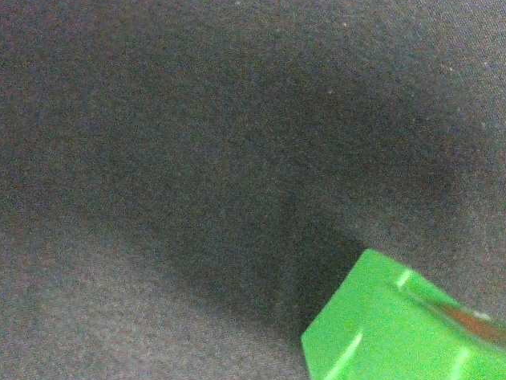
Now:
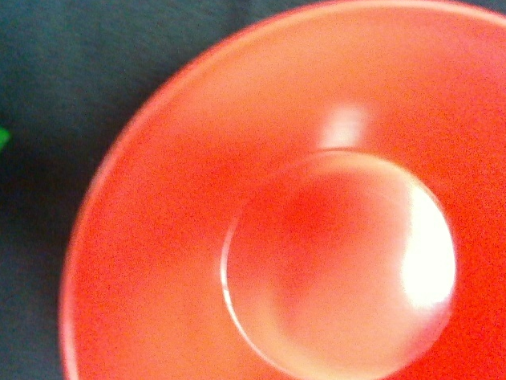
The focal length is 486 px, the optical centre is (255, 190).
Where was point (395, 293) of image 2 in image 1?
out of view
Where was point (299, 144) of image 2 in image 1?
out of view
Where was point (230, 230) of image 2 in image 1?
out of view
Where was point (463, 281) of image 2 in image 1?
out of view
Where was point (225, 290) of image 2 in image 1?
out of view
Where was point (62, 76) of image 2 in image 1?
out of view
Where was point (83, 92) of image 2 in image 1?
out of view
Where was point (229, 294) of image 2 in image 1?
out of view
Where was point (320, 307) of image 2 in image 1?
out of view
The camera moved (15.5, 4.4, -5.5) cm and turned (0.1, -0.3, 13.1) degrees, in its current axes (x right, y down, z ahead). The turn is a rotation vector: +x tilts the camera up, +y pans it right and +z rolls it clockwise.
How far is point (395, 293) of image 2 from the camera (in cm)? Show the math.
Match in image 1: out of view, so can't triangulate
Depth ≈ 18.0 cm
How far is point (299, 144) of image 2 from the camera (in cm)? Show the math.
Match in image 1: out of view, so can't triangulate
Depth ≈ 17.2 cm
